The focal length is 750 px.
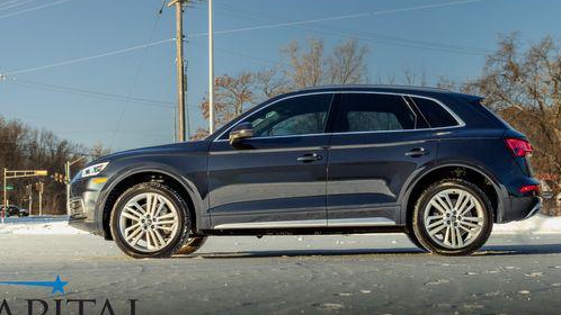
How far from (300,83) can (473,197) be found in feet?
122

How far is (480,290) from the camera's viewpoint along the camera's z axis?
17.2 feet

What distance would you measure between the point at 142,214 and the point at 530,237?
7.76 m

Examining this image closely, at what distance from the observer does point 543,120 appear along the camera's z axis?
48.2 metres

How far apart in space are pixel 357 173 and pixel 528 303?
322 cm

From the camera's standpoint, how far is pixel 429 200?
766cm

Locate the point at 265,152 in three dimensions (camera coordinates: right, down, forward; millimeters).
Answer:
(-160, -54, 7877)

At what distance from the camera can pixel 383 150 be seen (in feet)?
25.5

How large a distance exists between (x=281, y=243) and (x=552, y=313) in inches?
307

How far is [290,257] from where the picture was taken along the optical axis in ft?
27.5

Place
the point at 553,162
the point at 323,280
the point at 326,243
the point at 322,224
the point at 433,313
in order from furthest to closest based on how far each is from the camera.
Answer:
the point at 553,162
the point at 326,243
the point at 322,224
the point at 323,280
the point at 433,313

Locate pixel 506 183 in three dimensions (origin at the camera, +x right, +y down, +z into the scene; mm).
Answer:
(2359, 277, 7713)

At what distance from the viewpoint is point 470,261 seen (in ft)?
23.9

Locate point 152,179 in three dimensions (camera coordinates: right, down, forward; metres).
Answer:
(-1.40, 0.24, 8.19)

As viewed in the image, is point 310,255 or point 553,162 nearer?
point 310,255

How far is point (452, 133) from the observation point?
7.86 meters

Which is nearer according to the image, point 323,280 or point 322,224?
point 323,280

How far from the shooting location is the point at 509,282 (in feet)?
18.7

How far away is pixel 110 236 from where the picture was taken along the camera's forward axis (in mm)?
8300

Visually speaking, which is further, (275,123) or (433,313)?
(275,123)

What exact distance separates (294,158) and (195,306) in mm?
3304

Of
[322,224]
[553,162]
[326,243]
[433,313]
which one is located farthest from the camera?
[553,162]

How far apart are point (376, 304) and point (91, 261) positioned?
167 inches
